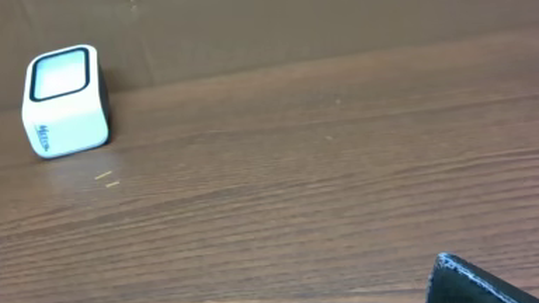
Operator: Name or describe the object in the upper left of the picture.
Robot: A white box-shaped device, possibly a scanner
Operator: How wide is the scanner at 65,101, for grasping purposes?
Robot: 93 millimetres.
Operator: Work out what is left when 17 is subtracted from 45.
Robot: 28
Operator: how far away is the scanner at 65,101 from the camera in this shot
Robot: 504 millimetres.
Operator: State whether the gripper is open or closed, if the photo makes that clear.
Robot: Can't tell from this photo
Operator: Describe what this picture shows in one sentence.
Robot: A small white box-shaped device with a dark-framed square window sits on a brown wood-grain surface, with part of a dark object showing at the lower right edge.
